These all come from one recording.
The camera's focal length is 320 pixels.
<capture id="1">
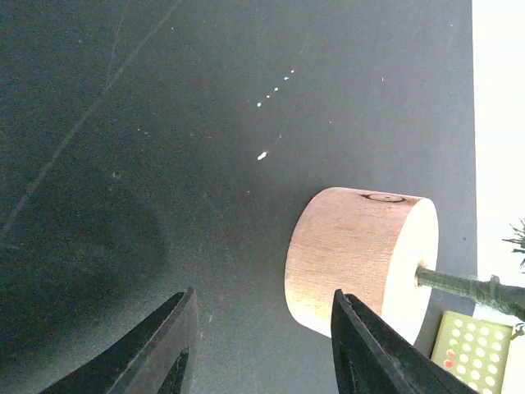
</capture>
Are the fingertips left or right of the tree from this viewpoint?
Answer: left
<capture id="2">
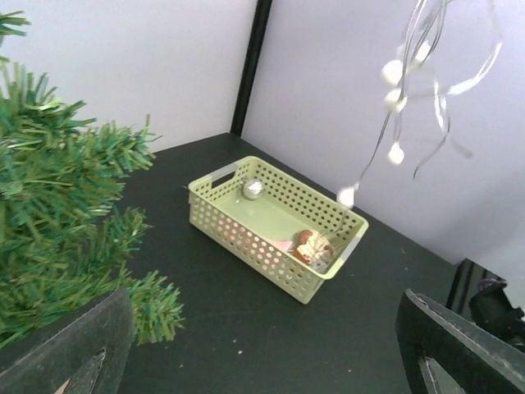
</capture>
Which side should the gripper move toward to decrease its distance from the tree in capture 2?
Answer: left
